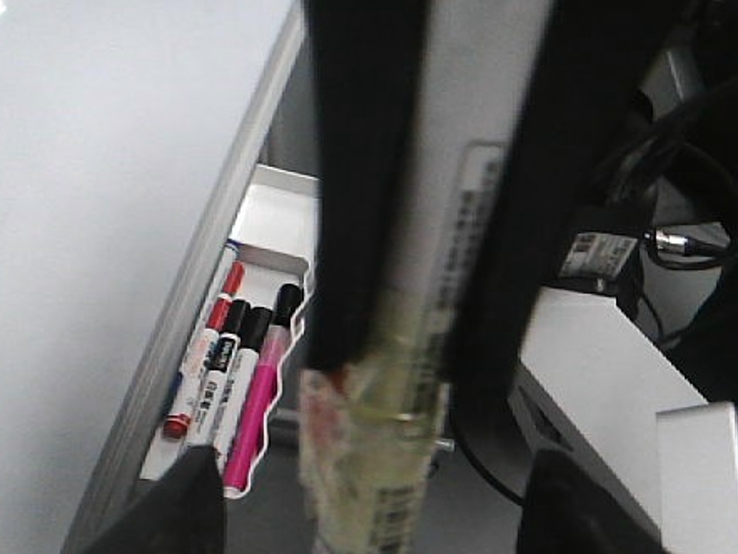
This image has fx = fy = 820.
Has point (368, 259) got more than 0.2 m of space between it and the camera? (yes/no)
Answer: no
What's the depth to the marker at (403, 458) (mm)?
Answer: 110 mm
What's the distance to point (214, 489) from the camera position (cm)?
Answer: 9.9 cm
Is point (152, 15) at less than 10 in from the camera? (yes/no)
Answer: no
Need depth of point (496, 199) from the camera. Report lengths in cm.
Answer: 9.9 cm
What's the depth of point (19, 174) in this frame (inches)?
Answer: 14.3 in
